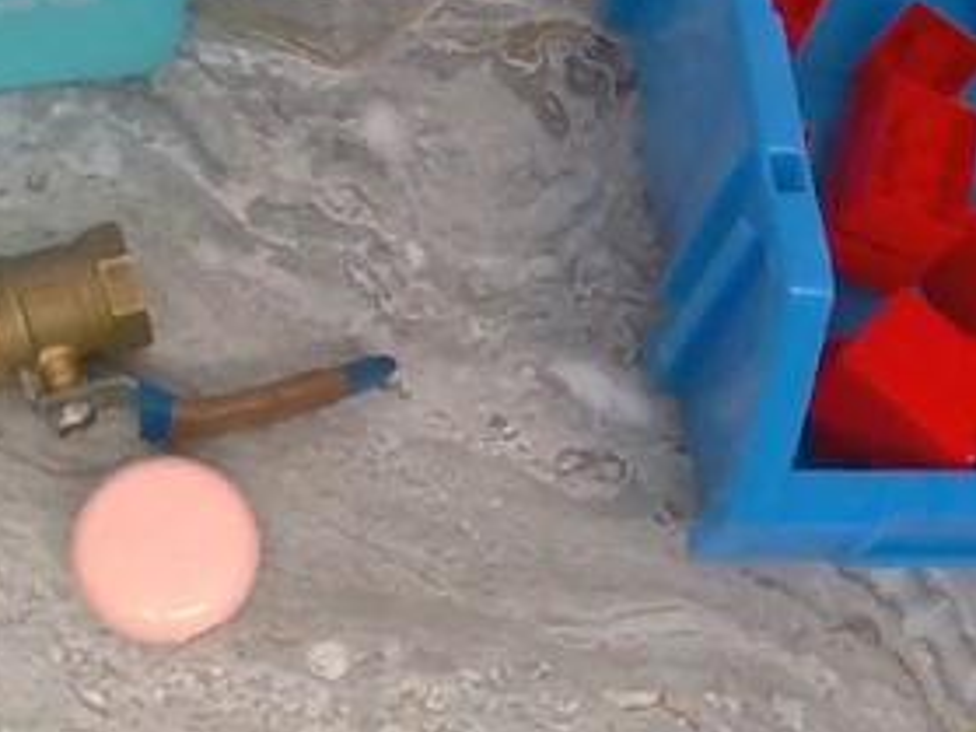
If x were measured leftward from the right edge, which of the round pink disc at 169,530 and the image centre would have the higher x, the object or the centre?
the object
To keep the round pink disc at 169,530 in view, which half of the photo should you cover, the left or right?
right
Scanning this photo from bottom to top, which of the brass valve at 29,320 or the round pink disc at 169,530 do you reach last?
the brass valve
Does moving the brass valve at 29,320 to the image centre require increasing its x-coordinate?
yes
